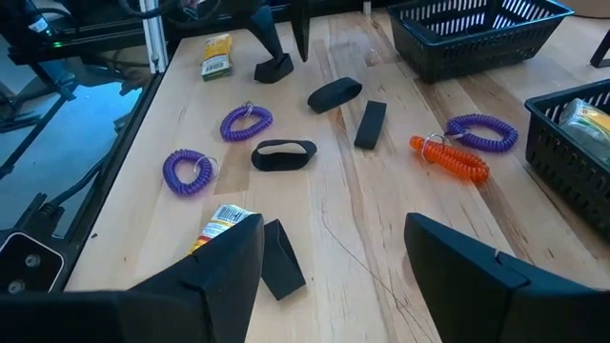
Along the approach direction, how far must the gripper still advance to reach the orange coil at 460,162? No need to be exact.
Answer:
approx. 14 centimeters
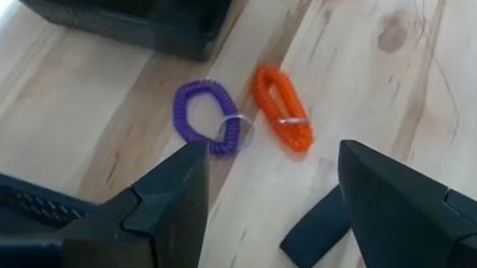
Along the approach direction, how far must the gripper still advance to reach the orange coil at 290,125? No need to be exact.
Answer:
approx. 12 centimeters
